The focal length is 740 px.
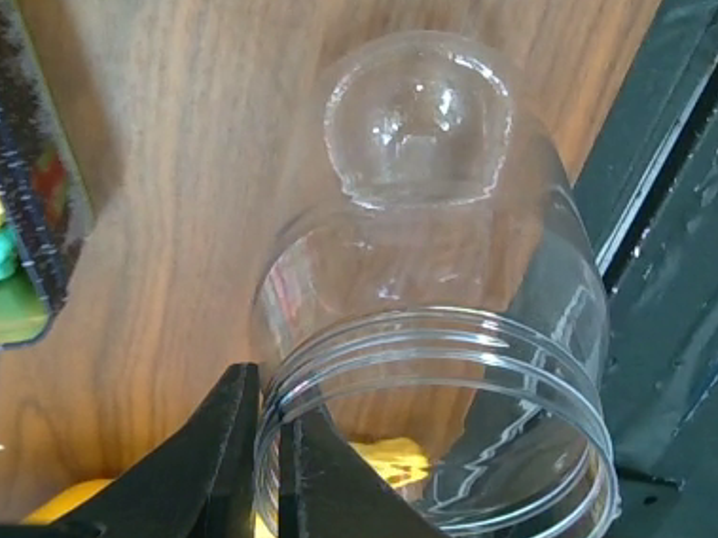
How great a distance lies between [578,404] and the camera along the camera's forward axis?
0.438 ft

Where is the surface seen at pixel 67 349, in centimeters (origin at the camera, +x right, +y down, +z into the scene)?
(-11.5, 3.2, 28.3)

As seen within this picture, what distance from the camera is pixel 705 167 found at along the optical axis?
26.1cm

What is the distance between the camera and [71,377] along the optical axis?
29.1 centimetres

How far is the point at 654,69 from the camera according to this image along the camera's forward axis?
0.788ft

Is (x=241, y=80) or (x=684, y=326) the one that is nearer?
(x=241, y=80)

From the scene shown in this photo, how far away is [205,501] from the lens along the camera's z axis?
79 millimetres

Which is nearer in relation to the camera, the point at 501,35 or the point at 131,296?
the point at 501,35

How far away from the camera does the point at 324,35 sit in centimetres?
22.4

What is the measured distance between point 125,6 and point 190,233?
80 mm

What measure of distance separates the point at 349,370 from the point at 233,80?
13.4cm

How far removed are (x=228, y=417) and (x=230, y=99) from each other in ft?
0.482

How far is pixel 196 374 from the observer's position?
0.296 metres

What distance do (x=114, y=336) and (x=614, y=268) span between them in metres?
0.193

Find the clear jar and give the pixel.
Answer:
(453,347)

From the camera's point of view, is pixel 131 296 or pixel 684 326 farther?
pixel 684 326

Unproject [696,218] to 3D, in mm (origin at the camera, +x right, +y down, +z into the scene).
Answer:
(121, -18, 272)

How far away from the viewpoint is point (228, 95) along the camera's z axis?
0.759 feet
